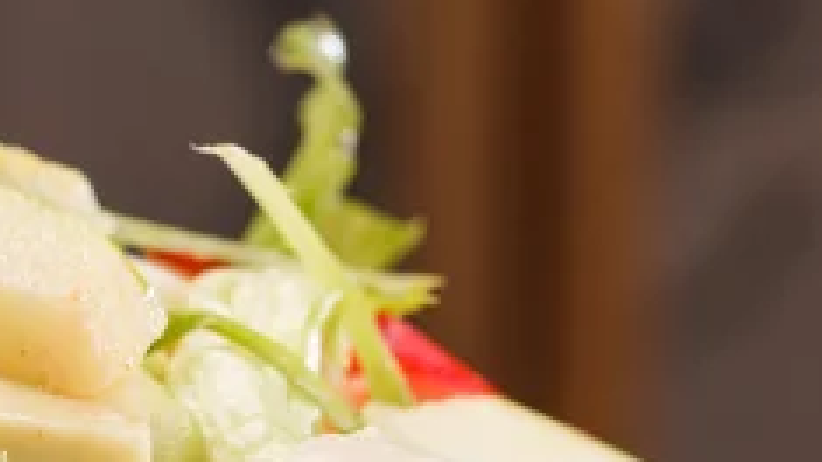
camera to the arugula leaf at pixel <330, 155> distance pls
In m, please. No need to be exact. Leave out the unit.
0.47
